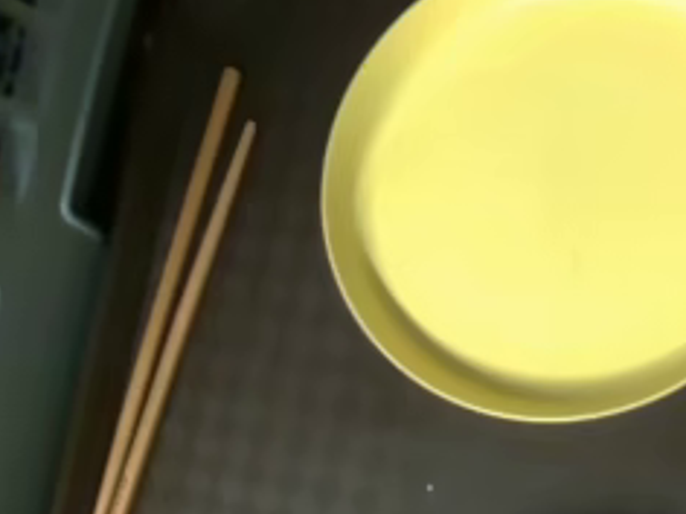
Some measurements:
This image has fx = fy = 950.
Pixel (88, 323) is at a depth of 447 mm.
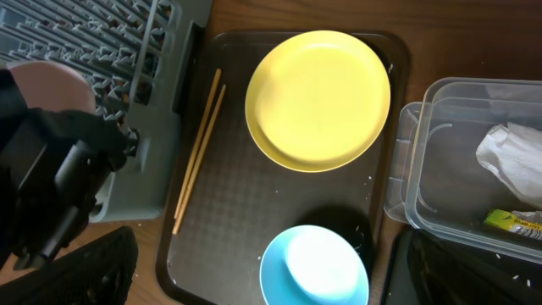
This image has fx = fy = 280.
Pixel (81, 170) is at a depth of 213 mm.
